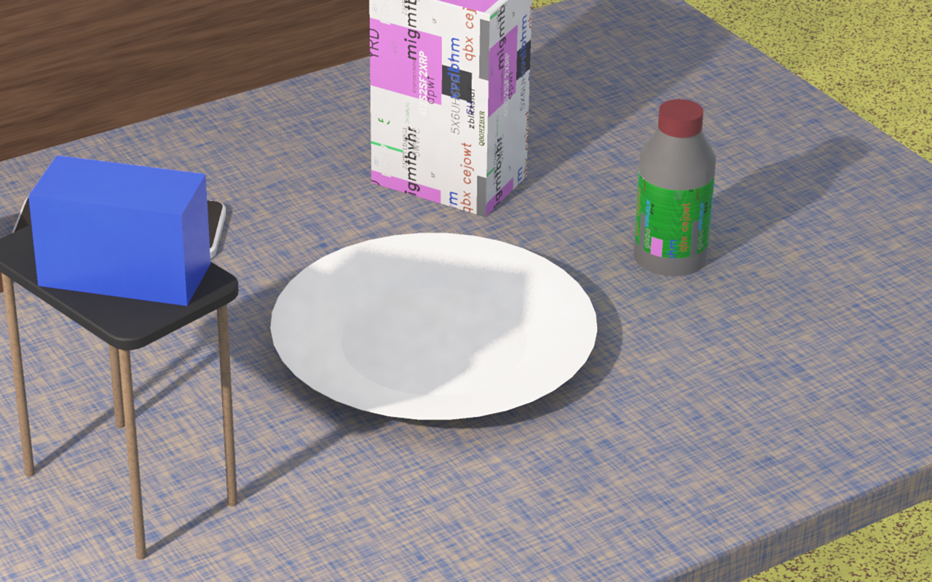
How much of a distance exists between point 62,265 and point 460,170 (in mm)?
440

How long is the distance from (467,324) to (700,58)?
427mm

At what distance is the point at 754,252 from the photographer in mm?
1681

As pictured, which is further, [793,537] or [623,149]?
[623,149]

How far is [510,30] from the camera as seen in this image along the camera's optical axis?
5.444ft

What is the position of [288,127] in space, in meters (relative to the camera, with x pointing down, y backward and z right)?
(-0.125, -1.817, -0.136)

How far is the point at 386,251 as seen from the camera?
164.6 cm

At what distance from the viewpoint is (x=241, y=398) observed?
153.0cm

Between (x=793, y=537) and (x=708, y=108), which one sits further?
(x=708, y=108)

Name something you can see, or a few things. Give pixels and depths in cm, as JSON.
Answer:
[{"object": "block", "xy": [121, 230], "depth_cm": 130.8}]

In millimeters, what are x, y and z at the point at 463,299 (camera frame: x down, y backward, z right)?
(6, -1620, -2)

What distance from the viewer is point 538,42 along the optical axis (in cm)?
193.5

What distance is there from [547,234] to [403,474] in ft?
0.959

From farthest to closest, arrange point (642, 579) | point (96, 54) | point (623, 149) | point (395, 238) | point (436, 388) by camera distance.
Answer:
point (96, 54)
point (623, 149)
point (395, 238)
point (436, 388)
point (642, 579)

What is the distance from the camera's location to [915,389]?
60.91 inches

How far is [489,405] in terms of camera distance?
1500 mm

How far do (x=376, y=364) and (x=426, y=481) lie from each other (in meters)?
0.122

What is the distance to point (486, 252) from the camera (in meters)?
1.646
